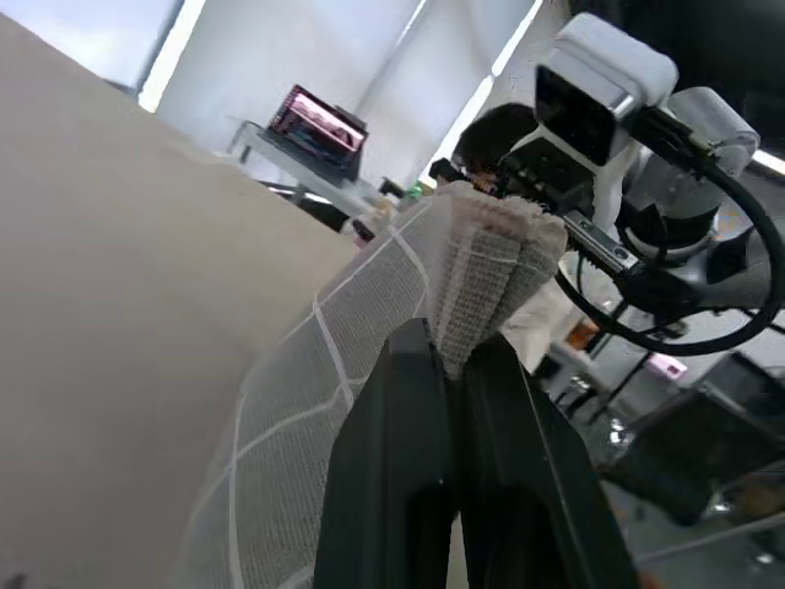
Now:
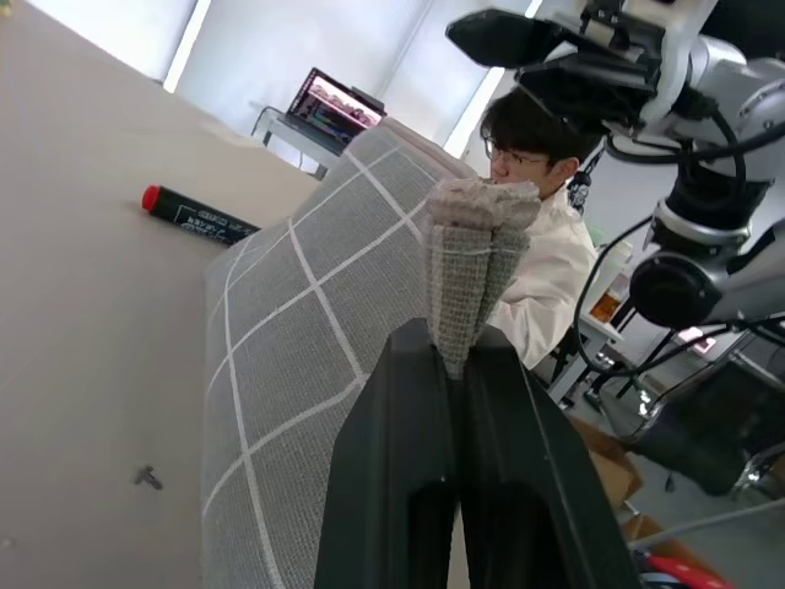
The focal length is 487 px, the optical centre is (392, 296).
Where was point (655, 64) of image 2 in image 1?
moved
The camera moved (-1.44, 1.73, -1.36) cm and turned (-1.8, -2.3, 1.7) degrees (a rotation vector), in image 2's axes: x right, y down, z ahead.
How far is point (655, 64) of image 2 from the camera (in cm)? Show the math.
In image 1: it moved, so can't triangulate
Depth by eye ≈ 25.3 cm
